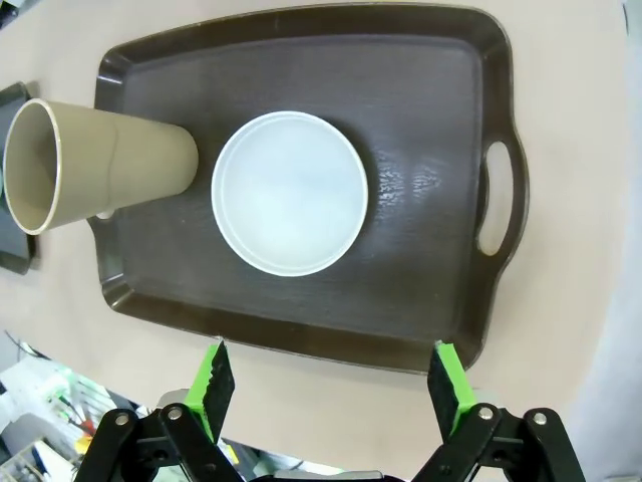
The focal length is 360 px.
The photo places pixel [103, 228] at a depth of 34.8 centimeters.
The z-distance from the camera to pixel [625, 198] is 22.8 centimeters.
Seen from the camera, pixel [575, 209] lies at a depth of 24.4 centimeters.
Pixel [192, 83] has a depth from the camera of 30.1 centimeters.
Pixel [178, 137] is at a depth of 28.6 centimeters.
